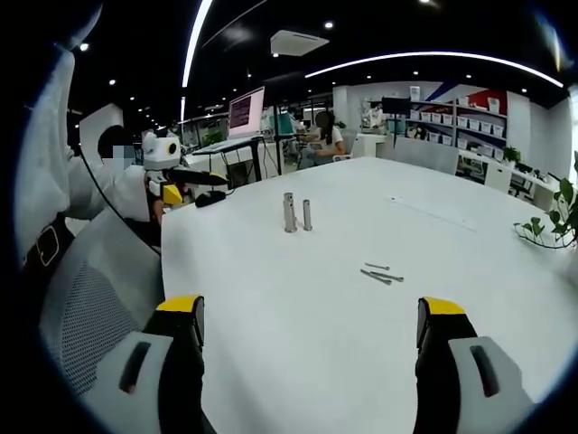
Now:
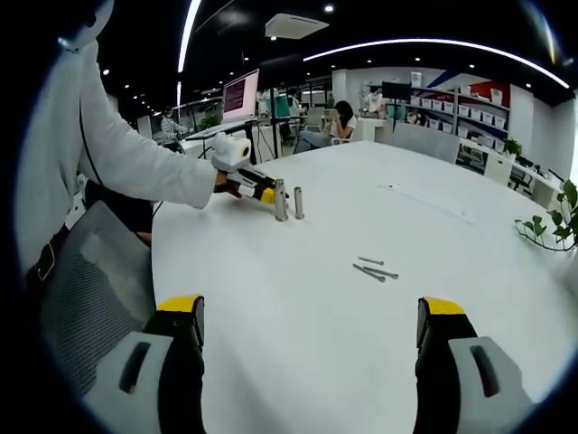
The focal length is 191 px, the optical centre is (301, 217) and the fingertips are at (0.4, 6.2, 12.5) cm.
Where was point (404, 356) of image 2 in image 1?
[404, 357]
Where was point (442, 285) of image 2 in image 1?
[444, 286]
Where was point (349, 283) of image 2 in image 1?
[353, 288]
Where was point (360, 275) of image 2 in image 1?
[366, 279]
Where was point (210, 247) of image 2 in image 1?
[221, 254]
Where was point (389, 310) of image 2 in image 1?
[395, 310]
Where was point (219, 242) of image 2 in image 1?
[228, 250]
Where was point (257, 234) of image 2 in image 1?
[266, 244]
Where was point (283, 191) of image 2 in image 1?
[292, 204]
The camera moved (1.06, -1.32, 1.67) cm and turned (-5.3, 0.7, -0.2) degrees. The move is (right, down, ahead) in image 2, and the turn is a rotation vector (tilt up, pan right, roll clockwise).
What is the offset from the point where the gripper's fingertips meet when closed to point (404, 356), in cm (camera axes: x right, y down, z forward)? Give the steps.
Same point in image 1: (404, 357)
Lens distortion: too large to triangulate
Estimated depth ~ 13.6 cm
Right of the camera ~ 10.7 cm
Down from the camera ~ 14.4 cm
From the fingertips = (right, down, depth) - fingertips = (10.7, 14.4, 13.6) - (0.4, 6.2, 12.5) = (10.3, 8.2, 1.1) cm
Would closing now pinch that exact spot? no
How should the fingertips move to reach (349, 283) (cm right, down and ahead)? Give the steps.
Same point in image 1: (353, 288)
Lens distortion: small
Corrected for the turn = (353, 288) rotated by (5.3, -0.7, 0.2) degrees = (349, 268)
Disparity in y = 268 - 283 = -15 px
Pixels from centre = 268 - 217 = 51 px
Depth = (focal length * move down - pixels from centre * move ahead) / disparity = (191 * (-1.32) - 51 * 1.67) / (-15) = (-252.12 - 85.17) / (-15) = -337.29 / (-15) = 22.5 cm
Right of the camera ~ 6.0 cm
Down from the camera ~ 8.3 cm
From the fingertips = (right, down, depth) - fingertips = (6.0, 8.3, 22.5) - (0.4, 6.2, 12.5) = (5.6, 2.1, 10.0) cm
Would closing now pinch that exact spot? no
